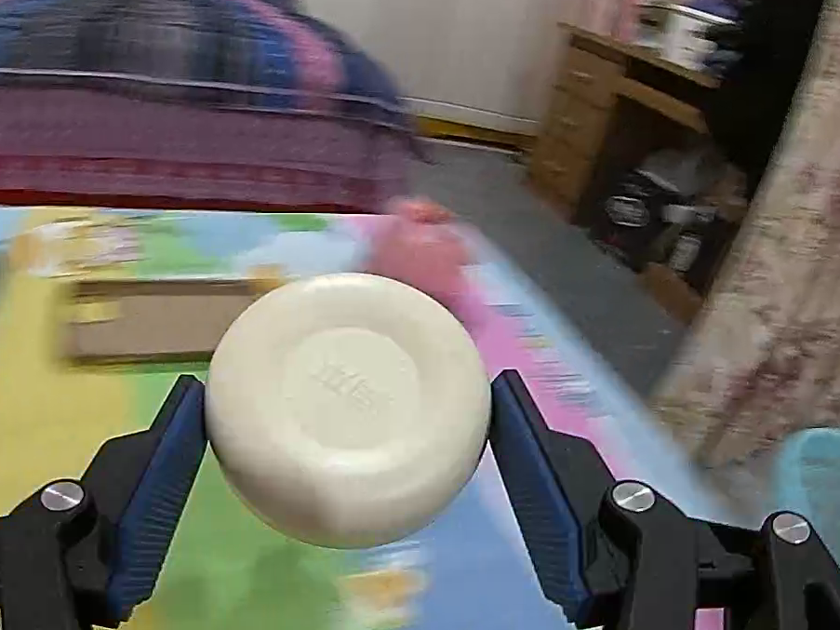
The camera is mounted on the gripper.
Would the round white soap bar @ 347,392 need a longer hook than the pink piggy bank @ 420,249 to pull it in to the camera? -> No.
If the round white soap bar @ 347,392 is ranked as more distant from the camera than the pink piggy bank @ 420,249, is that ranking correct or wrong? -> Wrong.
